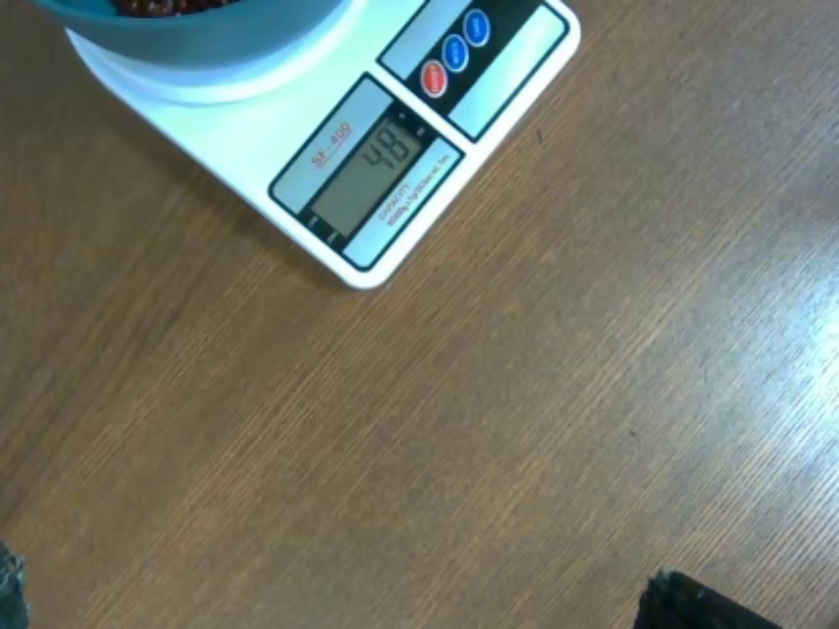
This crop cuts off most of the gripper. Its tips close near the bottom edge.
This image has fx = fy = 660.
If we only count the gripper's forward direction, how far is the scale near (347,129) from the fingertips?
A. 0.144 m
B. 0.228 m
B. 0.228 m
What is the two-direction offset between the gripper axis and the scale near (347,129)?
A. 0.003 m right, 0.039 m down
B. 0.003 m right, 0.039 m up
B. 0.003 m right, 0.039 m up
